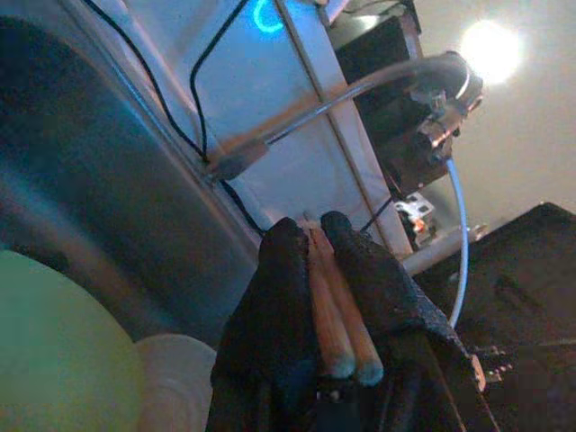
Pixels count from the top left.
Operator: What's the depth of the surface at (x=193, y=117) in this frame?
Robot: 45.4 cm
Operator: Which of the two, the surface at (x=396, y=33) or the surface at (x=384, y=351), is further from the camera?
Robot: The surface at (x=396, y=33)
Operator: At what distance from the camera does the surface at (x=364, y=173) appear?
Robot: 53.4 cm
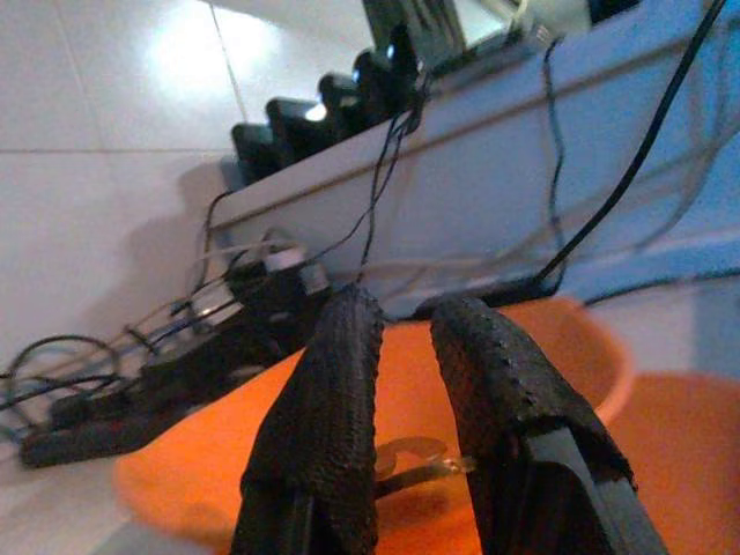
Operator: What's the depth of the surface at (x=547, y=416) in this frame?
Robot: 6.1 cm
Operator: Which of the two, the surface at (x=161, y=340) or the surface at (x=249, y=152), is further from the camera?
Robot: The surface at (x=249, y=152)
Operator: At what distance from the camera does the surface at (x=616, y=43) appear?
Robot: 39.3 cm
